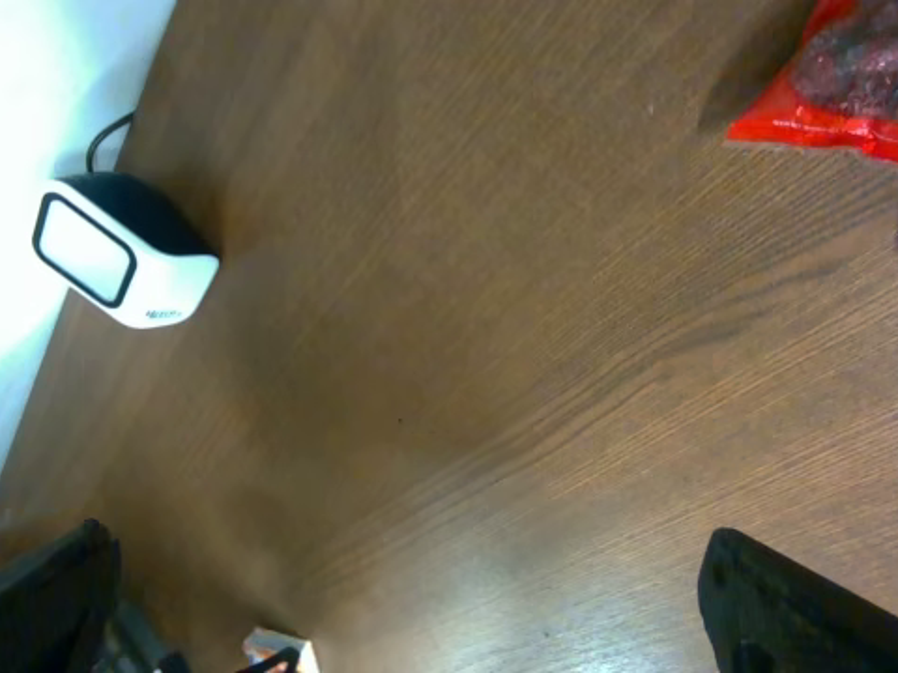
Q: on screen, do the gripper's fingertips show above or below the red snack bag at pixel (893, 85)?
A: The gripper's fingertips appear below the red snack bag at pixel (893, 85) in the image.
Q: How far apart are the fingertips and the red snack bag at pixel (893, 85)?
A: Looks like 249 millimeters.
